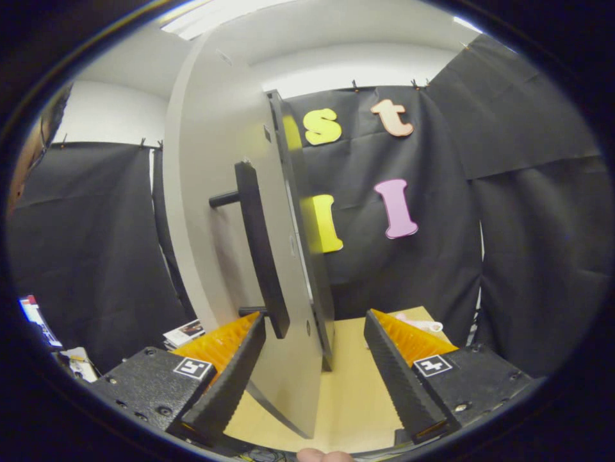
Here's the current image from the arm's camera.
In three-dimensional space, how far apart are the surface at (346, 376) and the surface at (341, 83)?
164.6 cm

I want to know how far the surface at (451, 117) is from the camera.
71.9 cm

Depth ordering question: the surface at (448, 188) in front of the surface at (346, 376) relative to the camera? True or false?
false

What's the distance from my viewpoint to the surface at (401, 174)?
89.3 cm

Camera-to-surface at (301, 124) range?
101.3 cm

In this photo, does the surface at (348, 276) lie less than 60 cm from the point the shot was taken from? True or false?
false

